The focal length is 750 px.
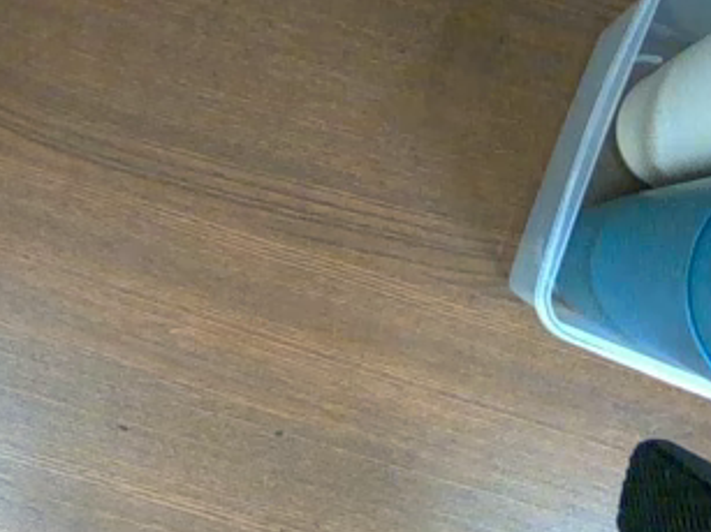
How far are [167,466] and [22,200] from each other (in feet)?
0.59

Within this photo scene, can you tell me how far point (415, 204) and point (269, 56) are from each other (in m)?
0.12

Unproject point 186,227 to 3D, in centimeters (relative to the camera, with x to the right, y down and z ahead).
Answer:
(-9.9, -2.2, 43.1)

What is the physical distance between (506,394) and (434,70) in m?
0.19

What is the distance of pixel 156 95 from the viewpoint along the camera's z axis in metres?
0.43

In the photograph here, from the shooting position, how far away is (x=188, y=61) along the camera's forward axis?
426 mm

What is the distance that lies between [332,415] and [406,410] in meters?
0.04

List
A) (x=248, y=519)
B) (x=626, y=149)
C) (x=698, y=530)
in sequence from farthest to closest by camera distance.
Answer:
1. (x=248, y=519)
2. (x=626, y=149)
3. (x=698, y=530)

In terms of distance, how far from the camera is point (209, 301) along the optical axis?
0.43 metres

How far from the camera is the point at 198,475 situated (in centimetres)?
43.9

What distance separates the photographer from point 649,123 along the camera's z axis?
1.248 ft

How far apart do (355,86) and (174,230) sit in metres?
0.13

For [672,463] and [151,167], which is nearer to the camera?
[672,463]

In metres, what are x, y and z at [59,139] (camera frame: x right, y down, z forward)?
(-0.175, -0.074, 0.424)

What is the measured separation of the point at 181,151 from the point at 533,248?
0.20 m

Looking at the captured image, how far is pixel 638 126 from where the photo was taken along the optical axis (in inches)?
15.64

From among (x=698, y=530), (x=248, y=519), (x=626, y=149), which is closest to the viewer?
(x=698, y=530)

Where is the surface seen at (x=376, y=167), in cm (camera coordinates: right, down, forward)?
(1.1, -5.7, 43.5)

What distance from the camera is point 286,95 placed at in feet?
1.41

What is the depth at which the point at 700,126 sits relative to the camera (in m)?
0.33

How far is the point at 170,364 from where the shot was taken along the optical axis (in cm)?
43.5

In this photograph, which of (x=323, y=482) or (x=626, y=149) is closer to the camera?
(x=626, y=149)
